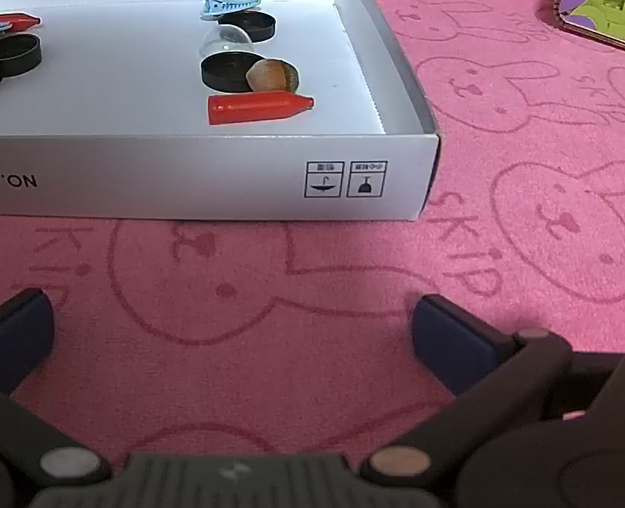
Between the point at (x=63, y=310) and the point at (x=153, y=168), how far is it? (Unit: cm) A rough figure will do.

5 cm

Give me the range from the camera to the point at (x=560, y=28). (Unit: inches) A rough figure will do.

15 in

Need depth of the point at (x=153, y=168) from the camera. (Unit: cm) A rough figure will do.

17 cm

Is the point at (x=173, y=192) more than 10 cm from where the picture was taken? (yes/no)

yes

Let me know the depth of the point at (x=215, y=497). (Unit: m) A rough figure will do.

0.05 m

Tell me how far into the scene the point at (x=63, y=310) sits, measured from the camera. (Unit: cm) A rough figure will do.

16 cm

